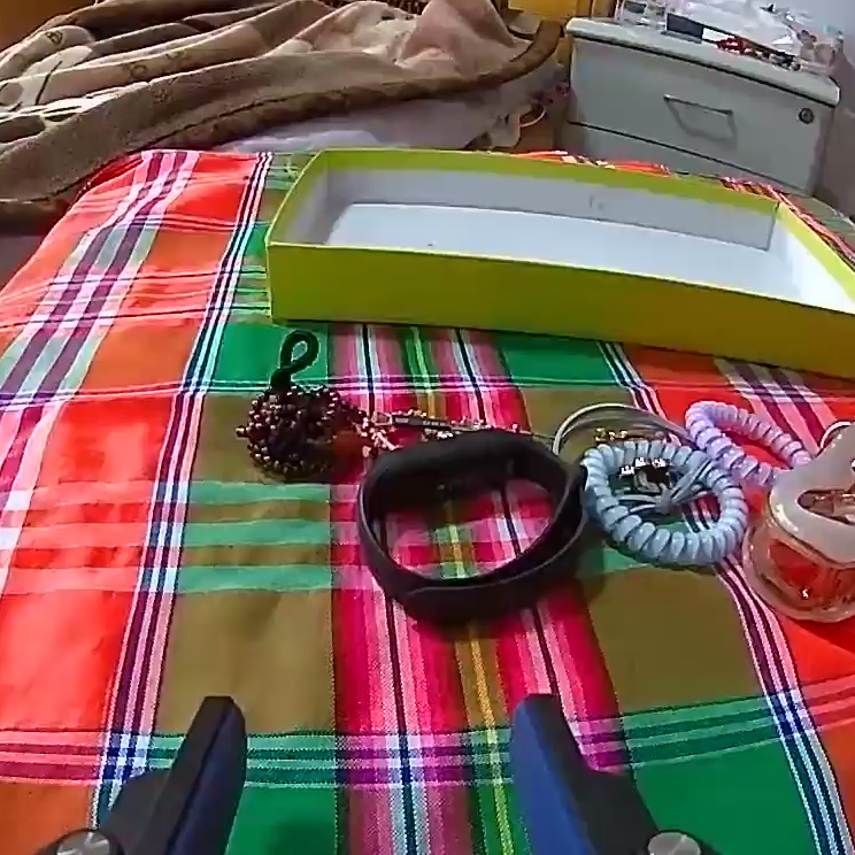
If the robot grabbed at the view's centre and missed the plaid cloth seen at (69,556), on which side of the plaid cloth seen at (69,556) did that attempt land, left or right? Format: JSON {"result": "right"}
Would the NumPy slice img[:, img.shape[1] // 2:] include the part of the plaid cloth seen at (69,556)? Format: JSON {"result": "no"}
